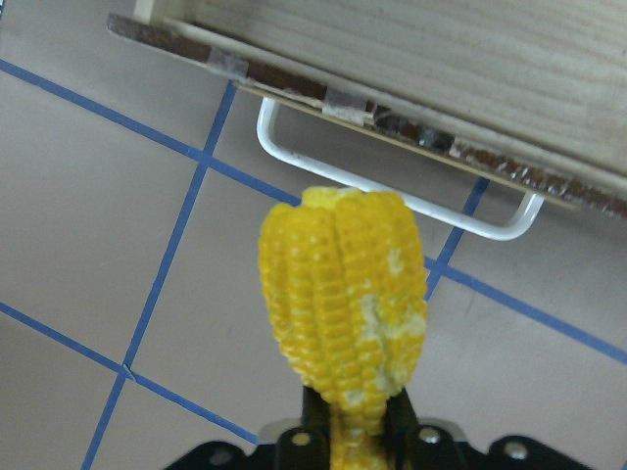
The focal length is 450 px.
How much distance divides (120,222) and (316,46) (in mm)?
277

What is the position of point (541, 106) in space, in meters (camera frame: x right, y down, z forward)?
(0.136, -0.079, 0.275)

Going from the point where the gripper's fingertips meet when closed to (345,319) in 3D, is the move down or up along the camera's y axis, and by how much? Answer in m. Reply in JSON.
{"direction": "up", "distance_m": 0.034}

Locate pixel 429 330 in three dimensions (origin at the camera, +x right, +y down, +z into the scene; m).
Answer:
(0.105, 0.087, 0.423)

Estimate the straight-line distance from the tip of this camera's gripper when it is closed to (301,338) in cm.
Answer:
4.5

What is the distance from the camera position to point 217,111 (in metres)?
0.422

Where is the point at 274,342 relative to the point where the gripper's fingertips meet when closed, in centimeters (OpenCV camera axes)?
(-5.3, 4.6, 28.7)

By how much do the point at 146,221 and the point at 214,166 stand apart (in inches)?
3.52

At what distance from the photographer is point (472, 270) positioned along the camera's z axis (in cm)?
40.9

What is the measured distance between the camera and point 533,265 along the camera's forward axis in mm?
400

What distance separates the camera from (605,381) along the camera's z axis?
1.333 ft

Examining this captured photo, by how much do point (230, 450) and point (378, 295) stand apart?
0.178 ft

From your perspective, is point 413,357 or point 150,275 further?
point 150,275

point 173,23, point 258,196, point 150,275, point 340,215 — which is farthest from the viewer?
point 150,275

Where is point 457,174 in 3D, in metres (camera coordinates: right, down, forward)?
(0.123, -0.054, 0.398)

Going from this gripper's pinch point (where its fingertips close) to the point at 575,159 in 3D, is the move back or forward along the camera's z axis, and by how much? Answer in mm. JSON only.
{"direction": "forward", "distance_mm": 116}

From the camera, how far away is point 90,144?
0.445 metres

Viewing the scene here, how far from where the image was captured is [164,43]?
0.227 m

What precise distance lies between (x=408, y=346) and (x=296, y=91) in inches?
5.57

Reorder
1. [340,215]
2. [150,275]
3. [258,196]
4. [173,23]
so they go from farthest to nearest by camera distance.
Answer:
1. [150,275]
2. [258,196]
3. [173,23]
4. [340,215]

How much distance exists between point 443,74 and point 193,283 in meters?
0.301

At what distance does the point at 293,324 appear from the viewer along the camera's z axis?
130 mm

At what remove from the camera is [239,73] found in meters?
0.225

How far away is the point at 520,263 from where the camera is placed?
0.402m

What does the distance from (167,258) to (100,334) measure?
4.50 inches

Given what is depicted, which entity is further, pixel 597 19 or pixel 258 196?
pixel 258 196
